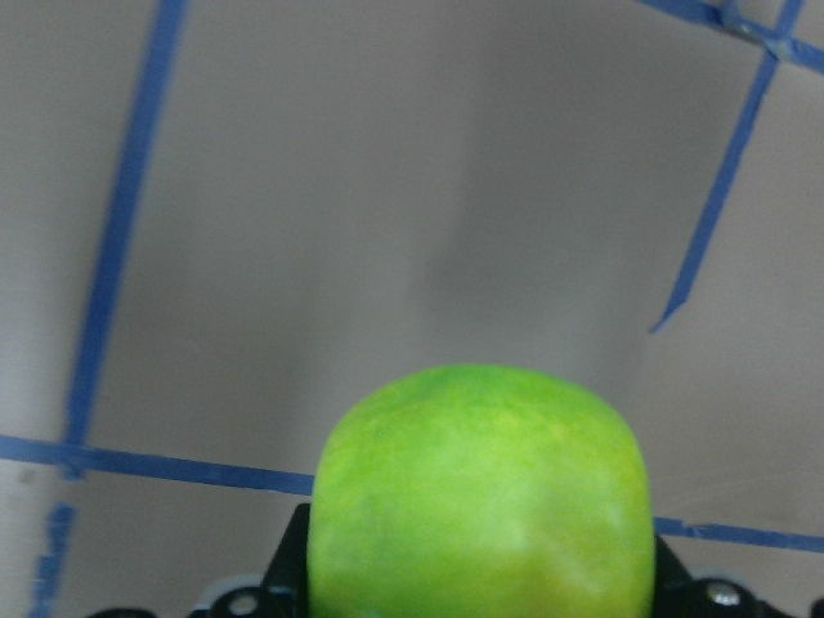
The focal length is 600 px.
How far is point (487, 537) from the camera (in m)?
0.134
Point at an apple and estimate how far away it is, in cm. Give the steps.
Position in the image: (482, 492)
Opposite edges: (313, 491), (648, 491)
Size in the image = 648 - 313 = 335 px
Real size ≈ 8.4 cm
Depth = focal length · real size / size in the image = 600 · 8.4 / 335 = 15.0 cm
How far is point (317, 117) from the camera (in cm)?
22.9
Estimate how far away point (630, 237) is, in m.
0.268
